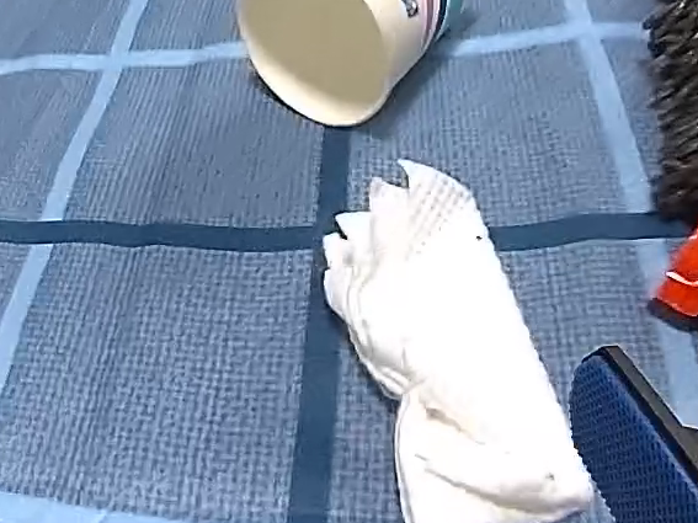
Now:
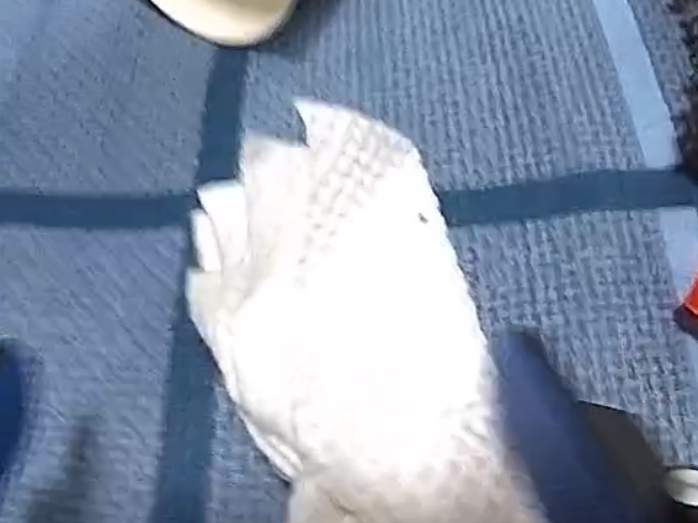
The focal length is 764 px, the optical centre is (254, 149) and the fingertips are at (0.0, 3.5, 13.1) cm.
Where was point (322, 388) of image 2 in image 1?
[418, 337]
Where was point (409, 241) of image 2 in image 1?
[471, 252]
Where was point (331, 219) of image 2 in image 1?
[423, 235]
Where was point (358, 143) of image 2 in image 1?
[438, 189]
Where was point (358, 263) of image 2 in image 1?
[440, 263]
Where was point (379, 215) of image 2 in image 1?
[452, 236]
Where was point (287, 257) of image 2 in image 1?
[396, 256]
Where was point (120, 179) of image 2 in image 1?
[259, 216]
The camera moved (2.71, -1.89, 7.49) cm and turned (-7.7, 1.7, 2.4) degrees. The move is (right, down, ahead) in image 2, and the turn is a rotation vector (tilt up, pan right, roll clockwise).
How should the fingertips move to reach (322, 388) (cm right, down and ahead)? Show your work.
Same point in image 1: (418, 337)
Lens distortion: small
Corrected for the turn = (418, 337) rotated by (7.7, -1.7, -2.4) degrees = (396, 224)
Disparity in y = 224 - 388 = -164 px
Pixels from centre = 224 - 149 = 75 px
Depth = (focal length × move down - pixels from centre × move ahead) / disparity = (764 × (-1.89) - 75 × 7.49) / (-164) = (-1443.96 - 561.75) / (-164) = -2005.71 / (-164) = 12.2 cm
Right of the camera ≈ 1.1 cm
Down from the camera ≈ 4.0 cm
Offset = (right, down, depth) - fingertips = (1.1, 4.0, 12.2) - (0.0, 3.5, 13.1) = (1.1, 0.5, -0.9) cm
Between the fingers? yes
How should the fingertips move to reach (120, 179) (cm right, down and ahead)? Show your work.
Same point in image 1: (259, 216)
Lens distortion: small
Corrected for the turn = (259, 216) rotated by (7.7, -1.7, -2.4) degrees = (237, 113)
Disparity in x = 237 - 120 = 117 px
Pixels from centre = 237 - 254 = -17 px
Depth = (focal length × move right - pixels from centre × move ahead) / disparity = (764 × 2.71 - (-17) × 7.49) / 117 = (2070.44 - (-127.33)) / 117 = 2197.77 / 117 = 18.8 cm
Right of the camera = (x - centre x) × depth / focal length = (120 - 254) × 18.8 / 764 = -3.3 cm
Down from the camera = (y - centre y) × depth / focal length = (179 - 149) × 18.8 / 764 = 0.7 cm
Offset = (right, down, depth) - fingertips = (-3.3, 0.7, 18.8) - (0.0, 3.5, 13.1) = (-3.3, -2.8, 5.7) cm
Between the fingers? no
